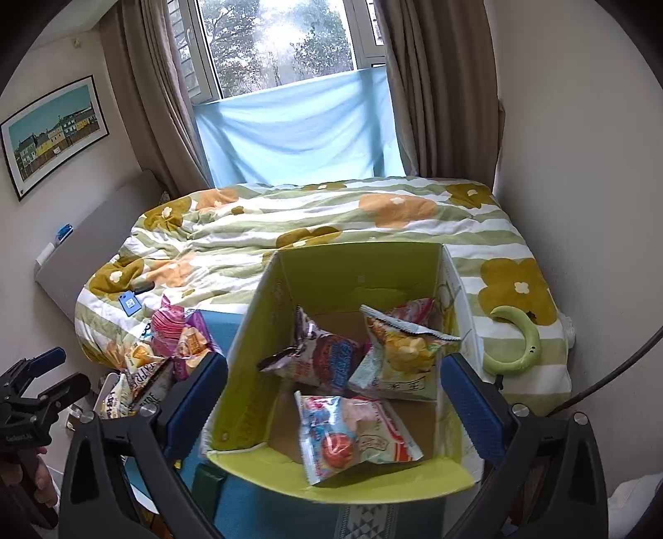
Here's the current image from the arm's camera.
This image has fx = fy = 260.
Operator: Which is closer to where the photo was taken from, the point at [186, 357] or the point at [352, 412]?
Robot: The point at [352, 412].
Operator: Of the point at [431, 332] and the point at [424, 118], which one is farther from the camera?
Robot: The point at [424, 118].
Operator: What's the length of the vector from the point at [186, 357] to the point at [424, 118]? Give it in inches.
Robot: roughly 49.5 inches
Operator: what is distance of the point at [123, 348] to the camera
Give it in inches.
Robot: 26.8 inches, roughly.
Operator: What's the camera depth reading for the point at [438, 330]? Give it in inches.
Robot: The depth is 12.7 inches.
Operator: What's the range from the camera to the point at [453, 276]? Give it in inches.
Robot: It's about 10.9 inches away.
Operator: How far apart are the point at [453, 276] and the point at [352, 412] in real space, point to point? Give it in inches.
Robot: Around 7.5 inches, point to point.
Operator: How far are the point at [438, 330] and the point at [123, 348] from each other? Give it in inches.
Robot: It comes to 39.5 inches.
